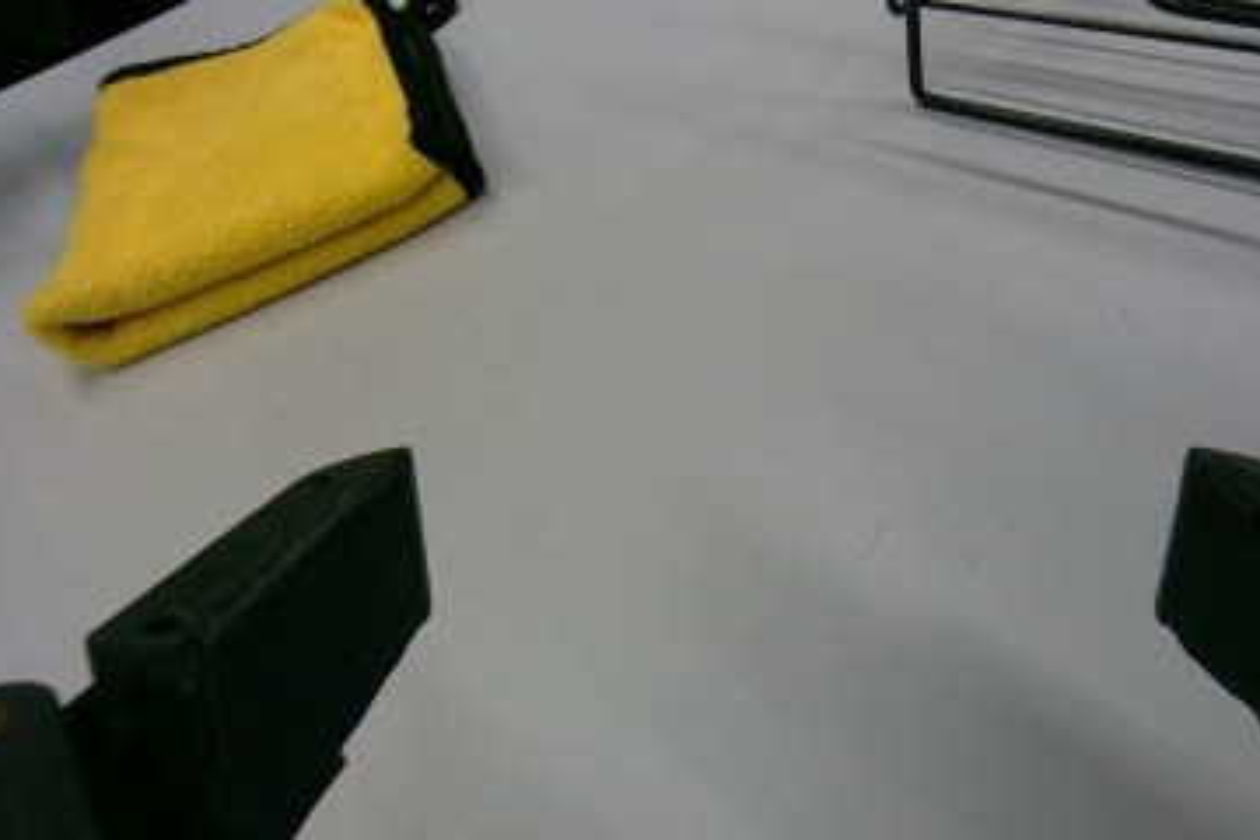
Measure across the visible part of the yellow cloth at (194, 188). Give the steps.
Real size ≈ 13.1 cm
Edge pixels: (68, 244), (407, 95)
Apparent size = √((407 − 68)² + (244 − 95)²) = 370 px
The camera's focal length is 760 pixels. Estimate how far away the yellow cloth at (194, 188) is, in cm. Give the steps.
Distance = focal length × real size ÷ apparent size = 760 × 13.1 ÷ 370 = 26.9 cm
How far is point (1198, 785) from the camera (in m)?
0.114
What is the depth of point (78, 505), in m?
0.210
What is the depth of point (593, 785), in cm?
13.3
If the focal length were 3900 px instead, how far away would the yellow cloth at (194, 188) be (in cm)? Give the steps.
Distance = focal length × real size ÷ apparent size = 3900 × 13.1 ÷ 370 = 138.1 cm
